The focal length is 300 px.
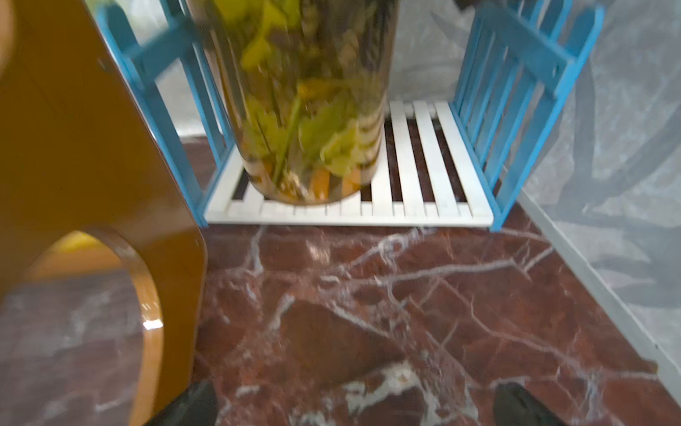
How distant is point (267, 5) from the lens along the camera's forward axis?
0.611ft

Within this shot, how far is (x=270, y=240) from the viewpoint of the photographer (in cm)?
28.2

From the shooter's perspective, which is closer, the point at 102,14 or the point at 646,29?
the point at 102,14

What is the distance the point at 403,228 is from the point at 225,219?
172mm

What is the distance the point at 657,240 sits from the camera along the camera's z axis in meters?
0.244

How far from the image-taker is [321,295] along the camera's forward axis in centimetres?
24.2

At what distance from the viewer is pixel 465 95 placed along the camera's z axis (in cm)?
37.1

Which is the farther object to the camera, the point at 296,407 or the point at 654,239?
the point at 654,239

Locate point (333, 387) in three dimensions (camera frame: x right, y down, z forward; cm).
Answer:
(-0.4, 11.0, 19.6)

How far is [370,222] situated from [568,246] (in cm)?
24.1

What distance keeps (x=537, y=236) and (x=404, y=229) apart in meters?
0.128

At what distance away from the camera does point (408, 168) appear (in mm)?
322

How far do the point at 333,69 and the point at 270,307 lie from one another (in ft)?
0.577

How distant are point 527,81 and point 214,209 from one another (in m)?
0.290

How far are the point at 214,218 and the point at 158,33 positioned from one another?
141 mm

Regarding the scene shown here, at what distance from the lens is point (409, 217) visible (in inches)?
11.01

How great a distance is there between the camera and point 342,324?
0.739 ft

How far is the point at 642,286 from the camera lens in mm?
259

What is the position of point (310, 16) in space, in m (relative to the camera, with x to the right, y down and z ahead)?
(-0.019, -0.115, 0.192)

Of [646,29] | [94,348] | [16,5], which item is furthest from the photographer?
[646,29]

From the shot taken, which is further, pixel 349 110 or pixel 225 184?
pixel 225 184

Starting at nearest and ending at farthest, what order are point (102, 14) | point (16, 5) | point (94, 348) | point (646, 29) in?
1. point (16, 5)
2. point (102, 14)
3. point (94, 348)
4. point (646, 29)

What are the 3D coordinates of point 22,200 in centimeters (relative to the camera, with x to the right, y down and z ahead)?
(-10.8, -0.4, 10.6)
